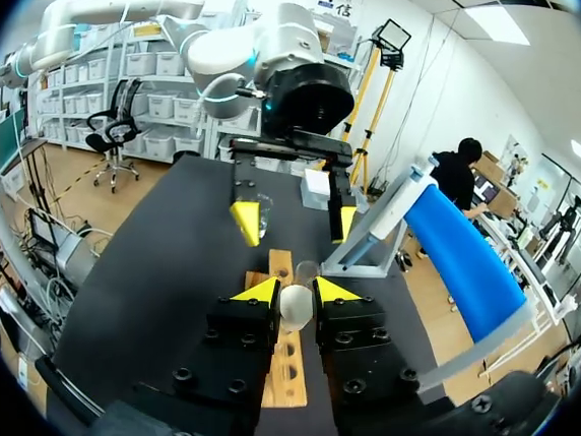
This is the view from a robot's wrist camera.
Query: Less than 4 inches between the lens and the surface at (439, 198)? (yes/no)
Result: no
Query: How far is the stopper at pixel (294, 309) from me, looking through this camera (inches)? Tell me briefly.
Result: Depth: 3.7 inches.
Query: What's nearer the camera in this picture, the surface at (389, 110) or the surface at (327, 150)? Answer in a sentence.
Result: The surface at (327, 150) is closer.
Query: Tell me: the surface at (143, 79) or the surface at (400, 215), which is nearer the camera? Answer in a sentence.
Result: The surface at (400, 215) is closer.
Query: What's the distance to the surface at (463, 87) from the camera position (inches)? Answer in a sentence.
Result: The depth is 69.9 inches.
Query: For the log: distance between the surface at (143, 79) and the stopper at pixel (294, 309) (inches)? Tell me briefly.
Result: Roughly 89.0 inches.
